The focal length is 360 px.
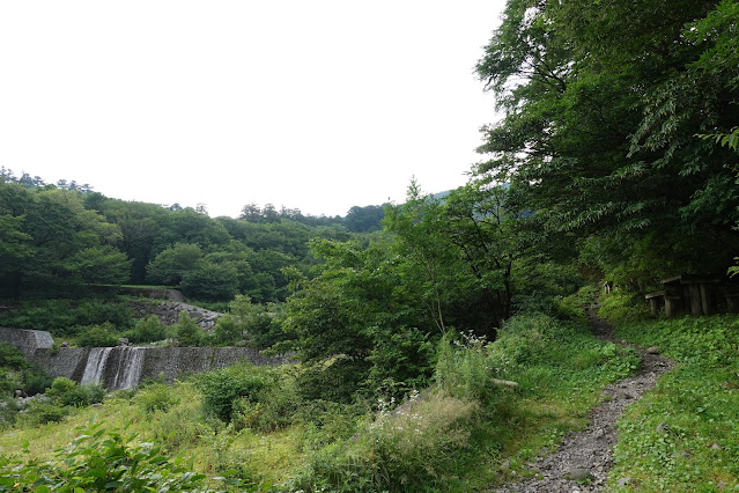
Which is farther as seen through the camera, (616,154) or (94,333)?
(94,333)

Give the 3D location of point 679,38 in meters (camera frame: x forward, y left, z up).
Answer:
(7.08, -6.09, 4.08)

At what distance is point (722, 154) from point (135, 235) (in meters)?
48.2

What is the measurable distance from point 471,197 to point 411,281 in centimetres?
342

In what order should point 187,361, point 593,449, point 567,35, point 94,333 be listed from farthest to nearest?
point 94,333
point 187,361
point 567,35
point 593,449

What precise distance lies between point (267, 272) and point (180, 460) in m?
41.3

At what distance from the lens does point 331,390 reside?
9094mm

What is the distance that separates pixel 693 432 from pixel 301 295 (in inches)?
354

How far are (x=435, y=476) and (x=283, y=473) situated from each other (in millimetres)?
1773

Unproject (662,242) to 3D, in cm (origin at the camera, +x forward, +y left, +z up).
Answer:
(866, -703, 10)

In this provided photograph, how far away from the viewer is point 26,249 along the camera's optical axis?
1080 inches

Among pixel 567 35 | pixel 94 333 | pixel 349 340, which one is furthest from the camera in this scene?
pixel 94 333

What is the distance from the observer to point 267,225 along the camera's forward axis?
57.0 meters

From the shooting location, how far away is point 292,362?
617 inches

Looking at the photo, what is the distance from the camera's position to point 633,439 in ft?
13.8

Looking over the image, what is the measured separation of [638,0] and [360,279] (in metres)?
7.95

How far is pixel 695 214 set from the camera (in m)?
6.99

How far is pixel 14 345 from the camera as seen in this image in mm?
21672

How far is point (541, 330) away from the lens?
8797 mm

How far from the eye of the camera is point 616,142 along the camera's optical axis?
337 inches

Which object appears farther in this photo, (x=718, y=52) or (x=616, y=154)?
(x=616, y=154)

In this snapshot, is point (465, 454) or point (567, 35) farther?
point (567, 35)

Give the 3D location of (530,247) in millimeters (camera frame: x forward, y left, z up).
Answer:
(10047, -4480, -16)
